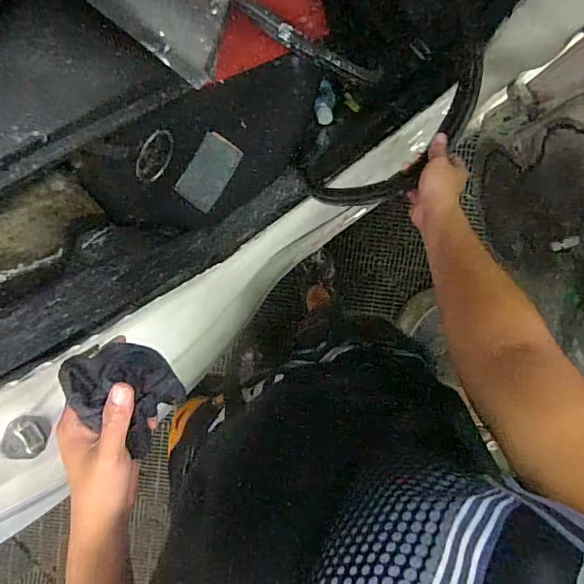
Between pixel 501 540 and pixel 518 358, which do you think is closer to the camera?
pixel 501 540

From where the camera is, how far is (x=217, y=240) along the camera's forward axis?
0.859m

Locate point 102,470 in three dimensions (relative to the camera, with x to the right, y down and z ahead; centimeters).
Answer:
(-15.5, 14.6, 38.7)

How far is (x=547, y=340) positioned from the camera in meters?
0.391

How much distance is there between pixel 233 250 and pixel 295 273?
39.6 cm

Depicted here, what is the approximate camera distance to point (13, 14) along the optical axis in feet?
1.703

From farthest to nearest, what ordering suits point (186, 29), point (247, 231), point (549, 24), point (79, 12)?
point (247, 231)
point (549, 24)
point (79, 12)
point (186, 29)

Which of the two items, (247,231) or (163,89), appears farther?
(247,231)

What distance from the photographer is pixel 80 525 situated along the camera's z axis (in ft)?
1.276

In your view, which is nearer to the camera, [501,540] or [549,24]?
[501,540]

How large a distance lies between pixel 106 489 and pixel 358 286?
1067 millimetres

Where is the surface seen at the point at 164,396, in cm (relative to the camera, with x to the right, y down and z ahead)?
(-11.8, 9.7, 43.9)

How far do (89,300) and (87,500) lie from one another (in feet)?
0.973

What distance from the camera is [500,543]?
0.682ft

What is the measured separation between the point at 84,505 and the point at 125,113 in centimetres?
49.3

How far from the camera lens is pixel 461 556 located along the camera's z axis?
21.2 centimetres

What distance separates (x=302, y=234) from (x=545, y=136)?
1.634 ft

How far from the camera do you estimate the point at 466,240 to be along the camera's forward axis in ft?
1.727

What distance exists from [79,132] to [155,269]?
8.43 inches

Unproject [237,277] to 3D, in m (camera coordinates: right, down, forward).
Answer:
(-0.099, -0.027, 0.868)

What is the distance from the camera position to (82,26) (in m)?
0.571

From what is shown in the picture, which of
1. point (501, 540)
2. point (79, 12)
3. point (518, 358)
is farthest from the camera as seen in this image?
point (79, 12)

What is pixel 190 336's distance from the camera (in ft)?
2.482
